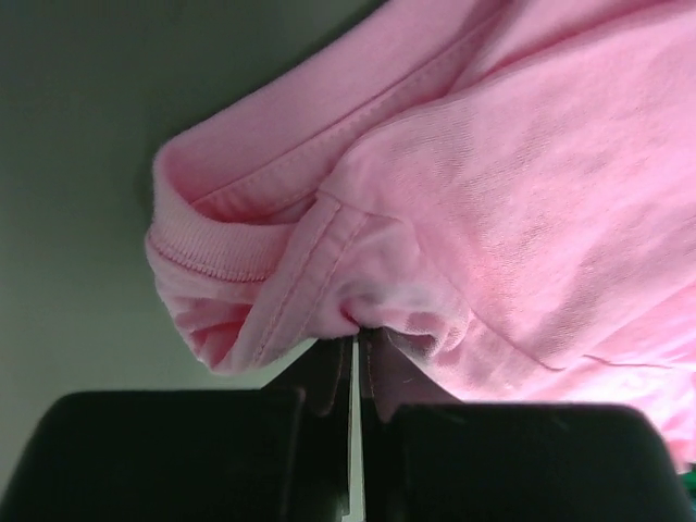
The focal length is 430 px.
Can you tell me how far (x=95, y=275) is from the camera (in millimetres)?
110

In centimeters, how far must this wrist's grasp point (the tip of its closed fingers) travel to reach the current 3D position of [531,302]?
6.3

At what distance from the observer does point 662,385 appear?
214 mm

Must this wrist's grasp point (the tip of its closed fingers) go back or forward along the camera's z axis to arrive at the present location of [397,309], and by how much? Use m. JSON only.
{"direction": "back", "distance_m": 0.026}

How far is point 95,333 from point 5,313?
0.074 feet

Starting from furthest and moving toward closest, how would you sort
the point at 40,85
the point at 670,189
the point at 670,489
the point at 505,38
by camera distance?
the point at 670,189 → the point at 505,38 → the point at 40,85 → the point at 670,489

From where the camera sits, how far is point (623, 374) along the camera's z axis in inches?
7.81

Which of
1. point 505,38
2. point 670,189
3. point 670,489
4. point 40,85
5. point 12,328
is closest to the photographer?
point 670,489

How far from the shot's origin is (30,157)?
0.08 m

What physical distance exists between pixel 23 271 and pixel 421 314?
0.350ft

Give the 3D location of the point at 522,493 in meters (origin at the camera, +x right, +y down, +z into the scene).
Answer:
(0.012, 0.016, 0.029)

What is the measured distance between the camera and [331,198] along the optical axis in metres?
0.11

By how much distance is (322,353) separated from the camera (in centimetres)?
9.8

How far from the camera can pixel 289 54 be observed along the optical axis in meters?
0.09

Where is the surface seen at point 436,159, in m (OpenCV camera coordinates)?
(0.022, -0.027, 0.111)

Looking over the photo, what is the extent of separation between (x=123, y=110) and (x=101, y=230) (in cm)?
3.3

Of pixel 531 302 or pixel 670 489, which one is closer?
pixel 670 489

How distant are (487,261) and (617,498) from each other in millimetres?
110

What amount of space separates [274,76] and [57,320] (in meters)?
0.09

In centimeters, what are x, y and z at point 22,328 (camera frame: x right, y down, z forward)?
(-9.5, 1.9, 12.1)

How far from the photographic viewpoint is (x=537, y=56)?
10.3 centimetres

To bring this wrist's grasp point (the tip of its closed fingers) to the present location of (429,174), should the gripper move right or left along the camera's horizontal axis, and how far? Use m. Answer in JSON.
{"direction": "right", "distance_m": 0.019}

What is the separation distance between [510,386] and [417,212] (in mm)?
95

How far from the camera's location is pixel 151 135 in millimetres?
87

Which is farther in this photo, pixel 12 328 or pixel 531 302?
pixel 531 302

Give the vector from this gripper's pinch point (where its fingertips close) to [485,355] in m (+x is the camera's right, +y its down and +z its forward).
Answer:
(0.049, 0.016, 0.010)

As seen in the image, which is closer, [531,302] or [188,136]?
[188,136]
